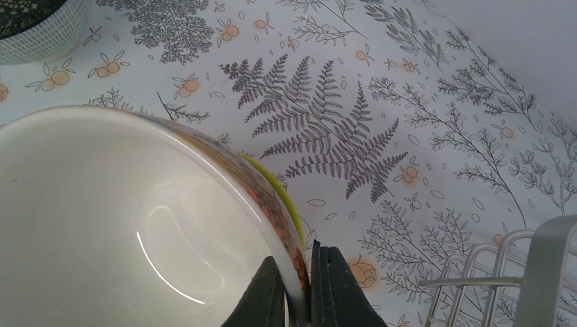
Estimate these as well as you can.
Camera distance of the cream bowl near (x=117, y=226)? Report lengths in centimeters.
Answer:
13.4 cm, roughly.
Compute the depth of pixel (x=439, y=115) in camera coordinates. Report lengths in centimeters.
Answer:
About 24.0 cm.
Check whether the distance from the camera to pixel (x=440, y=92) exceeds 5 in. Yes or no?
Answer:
yes
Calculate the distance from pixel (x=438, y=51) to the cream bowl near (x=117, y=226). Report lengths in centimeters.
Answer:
I get 27.4 cm.
